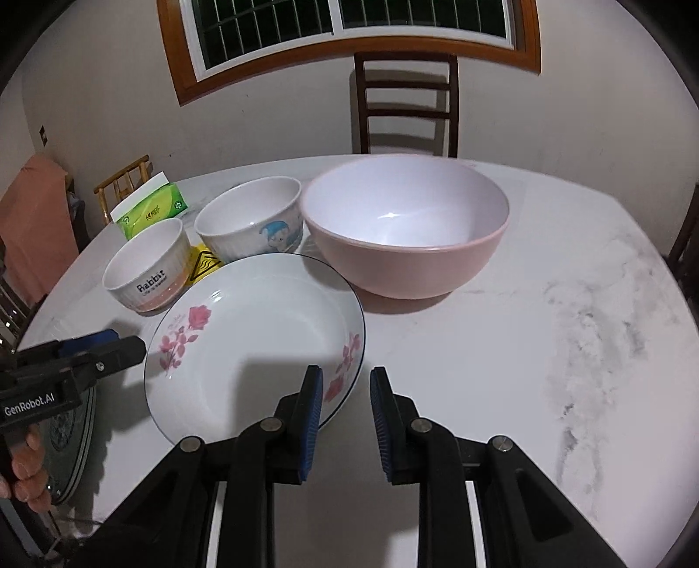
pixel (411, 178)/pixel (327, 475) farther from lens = pixel (411, 178)
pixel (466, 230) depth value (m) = 0.213
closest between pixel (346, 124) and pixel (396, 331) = pixel (396, 331)
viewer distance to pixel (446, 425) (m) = 0.143
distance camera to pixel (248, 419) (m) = 0.158
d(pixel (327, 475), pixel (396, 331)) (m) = 0.111
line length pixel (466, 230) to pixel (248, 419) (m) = 0.228
